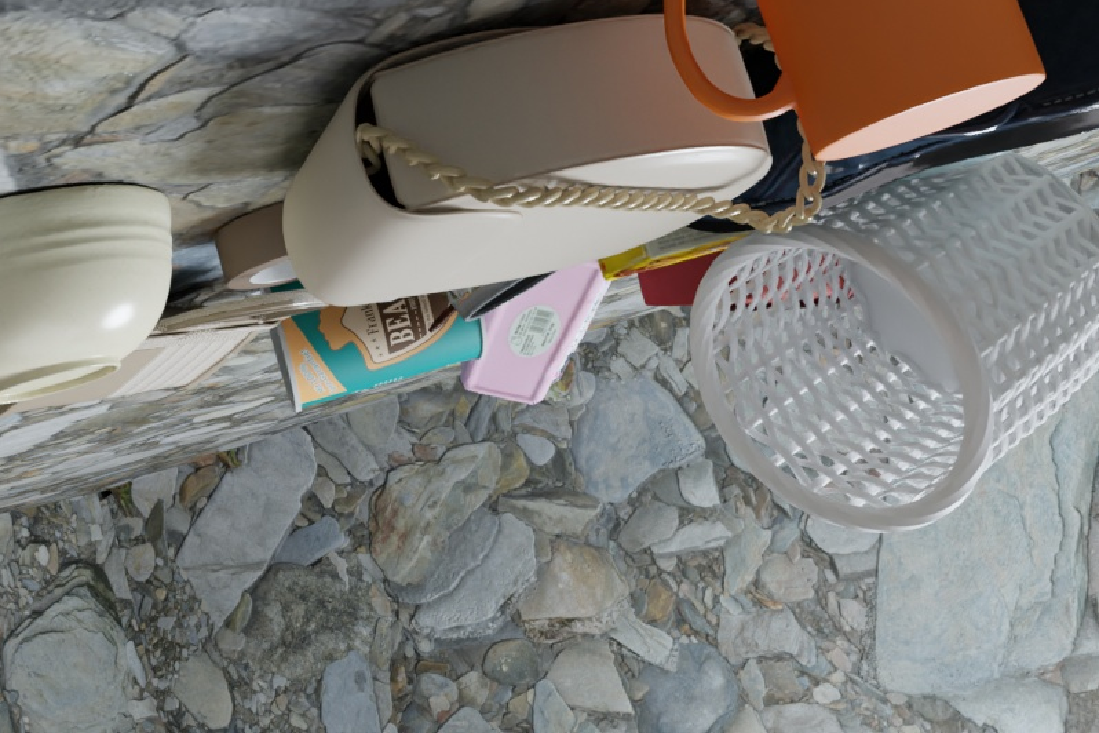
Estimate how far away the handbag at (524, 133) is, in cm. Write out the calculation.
Endpoints: (281, 228), (766, 129)
Real size ~ 23.1 cm
Size in pixels = sqrt((766 - 281)**2 + (228 - 129)**2) = 495 px
Focal length ~ 1260 px
Distance = focal length * real size / size in pixels = 1260 * 23.1 / 495 = 58.8 cm
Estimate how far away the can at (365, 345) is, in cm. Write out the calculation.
Endpoints: (282, 375), (478, 321)
Real size ~ 15.0 cm
Size in pixels = sqrt((478 - 282)**2 + (375 - 321)**2) = 203 px
Distance = focal length * real size / size in pixels = 1260 * 15.0 / 203 = 93.1 cm
